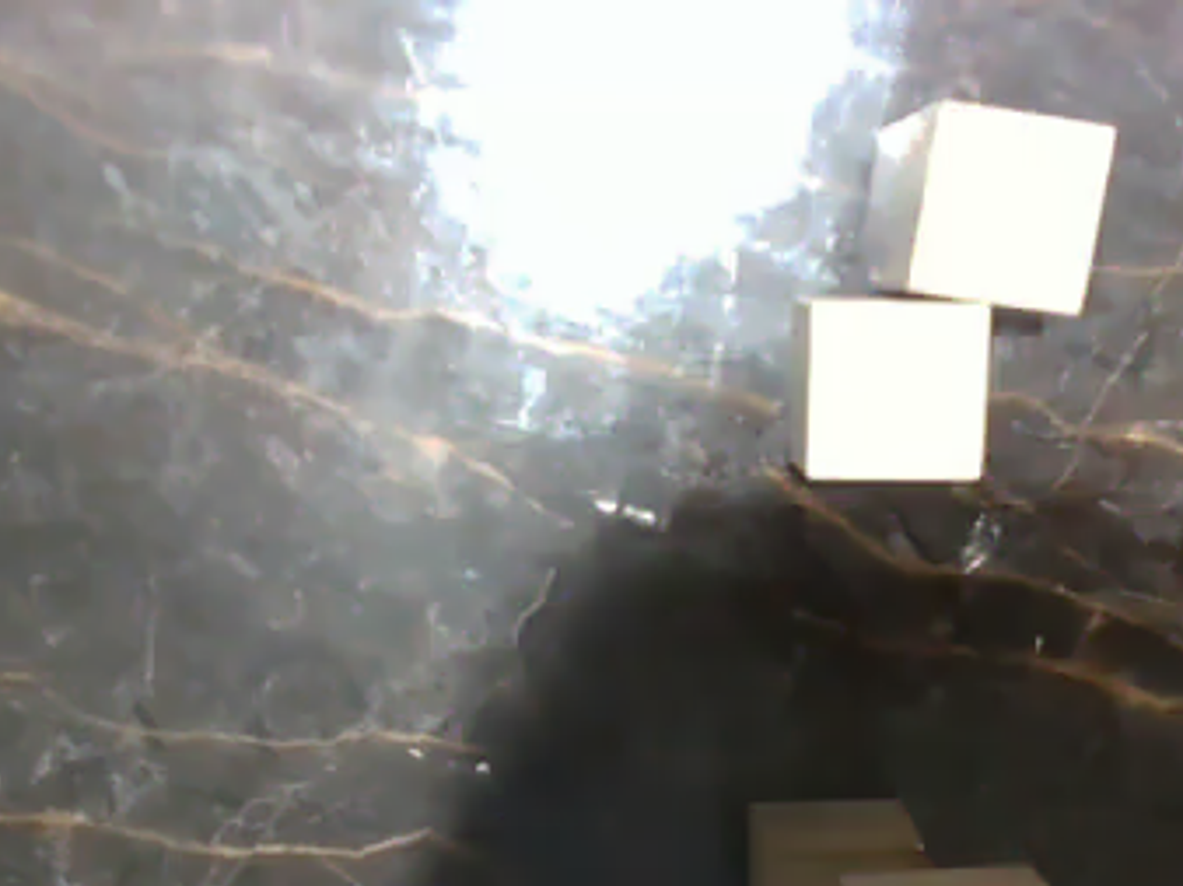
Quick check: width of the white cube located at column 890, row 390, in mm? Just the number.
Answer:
30
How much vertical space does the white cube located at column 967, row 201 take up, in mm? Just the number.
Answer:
30
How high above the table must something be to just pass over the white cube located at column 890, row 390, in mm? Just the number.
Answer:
30
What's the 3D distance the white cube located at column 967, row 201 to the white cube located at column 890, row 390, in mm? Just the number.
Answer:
31
